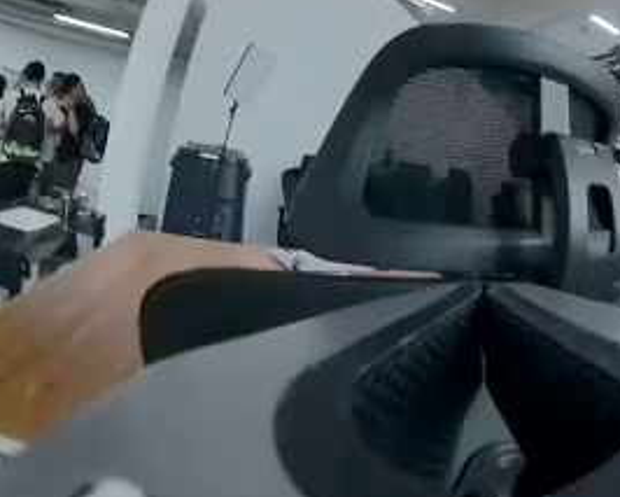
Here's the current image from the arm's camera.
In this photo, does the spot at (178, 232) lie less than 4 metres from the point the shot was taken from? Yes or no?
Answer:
yes
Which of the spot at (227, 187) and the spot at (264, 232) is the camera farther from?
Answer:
spot at (264, 232)
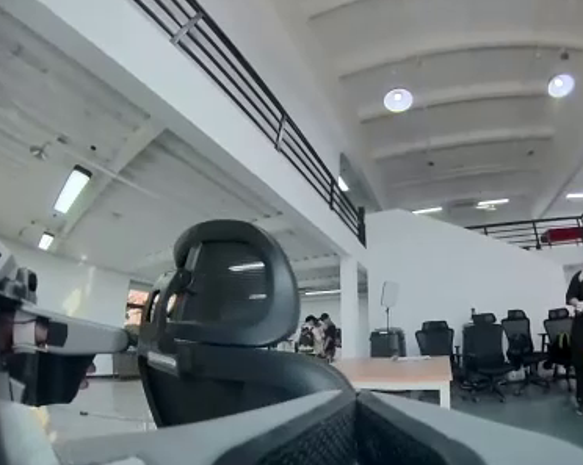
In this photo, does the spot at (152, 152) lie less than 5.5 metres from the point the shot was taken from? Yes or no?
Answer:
yes
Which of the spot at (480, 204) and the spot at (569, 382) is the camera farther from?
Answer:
spot at (480, 204)
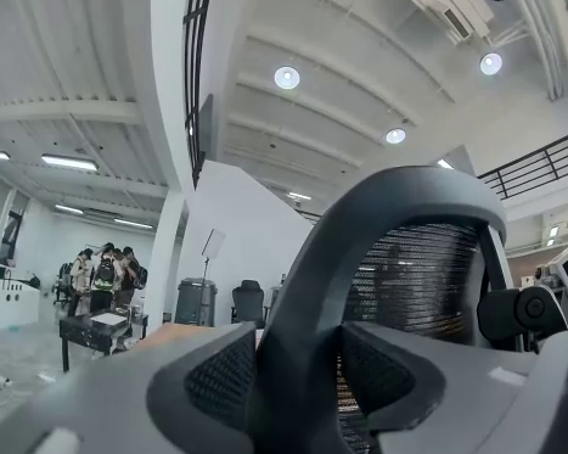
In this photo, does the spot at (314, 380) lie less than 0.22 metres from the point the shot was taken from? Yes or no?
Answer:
yes
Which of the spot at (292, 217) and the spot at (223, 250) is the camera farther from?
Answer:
spot at (292, 217)
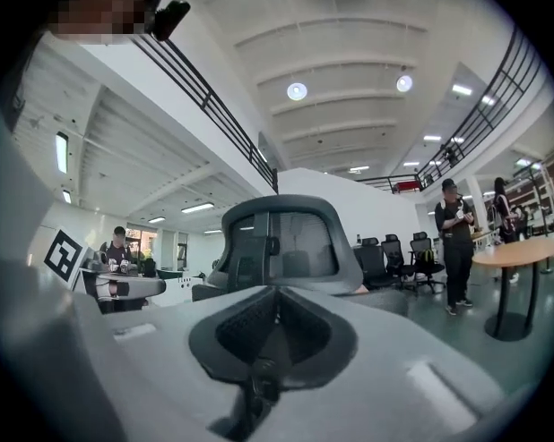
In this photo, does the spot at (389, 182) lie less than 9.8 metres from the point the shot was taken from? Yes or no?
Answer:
yes
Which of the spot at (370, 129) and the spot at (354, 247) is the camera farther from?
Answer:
spot at (370, 129)
